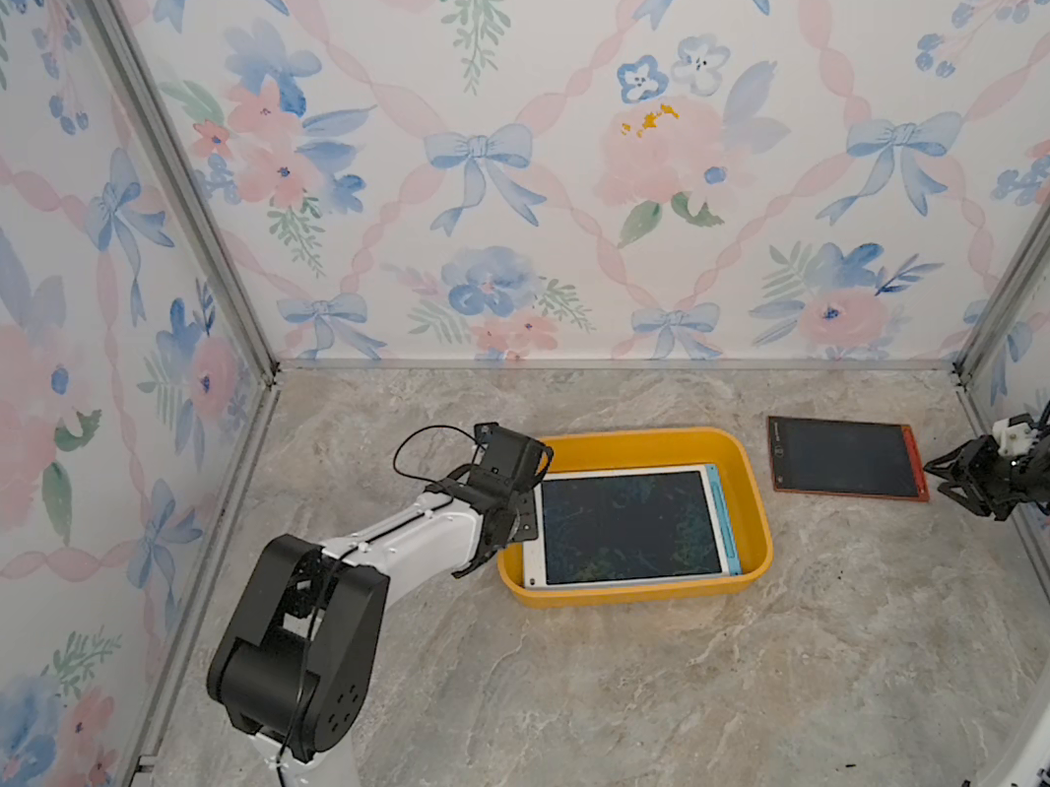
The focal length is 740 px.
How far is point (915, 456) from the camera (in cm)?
111.1
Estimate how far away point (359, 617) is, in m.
0.493
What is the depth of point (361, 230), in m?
1.068
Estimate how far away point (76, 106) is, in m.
0.804
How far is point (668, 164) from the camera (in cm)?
99.0
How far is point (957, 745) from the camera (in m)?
0.855
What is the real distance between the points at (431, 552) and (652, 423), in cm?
60.8
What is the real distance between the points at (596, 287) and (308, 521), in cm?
55.4
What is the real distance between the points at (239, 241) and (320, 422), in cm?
28.9
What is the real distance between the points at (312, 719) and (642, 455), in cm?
70.2
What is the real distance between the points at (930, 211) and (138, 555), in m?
1.158
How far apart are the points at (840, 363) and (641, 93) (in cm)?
59.0
